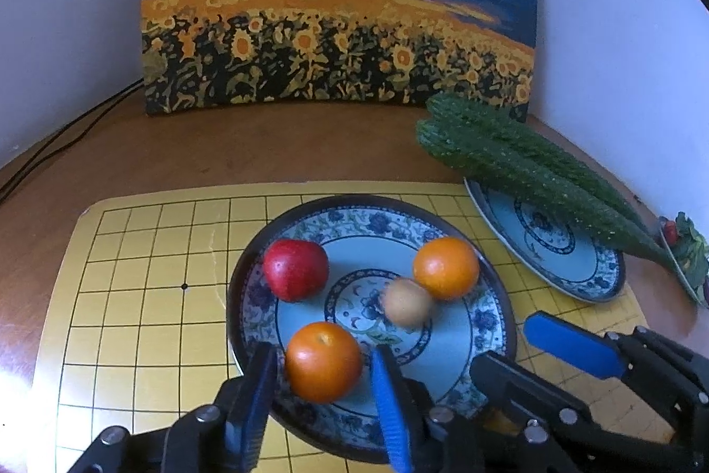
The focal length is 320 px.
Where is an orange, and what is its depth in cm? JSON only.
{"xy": [324, 362], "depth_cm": 11.1}
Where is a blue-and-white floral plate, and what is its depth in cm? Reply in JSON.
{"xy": [371, 239], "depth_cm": 19.0}
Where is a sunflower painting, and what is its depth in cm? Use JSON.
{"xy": [403, 5], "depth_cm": 25.6}
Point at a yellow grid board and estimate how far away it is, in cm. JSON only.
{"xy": [134, 350], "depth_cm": 13.8}
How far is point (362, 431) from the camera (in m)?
0.122
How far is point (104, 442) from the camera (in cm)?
6.2
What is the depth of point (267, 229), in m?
0.171
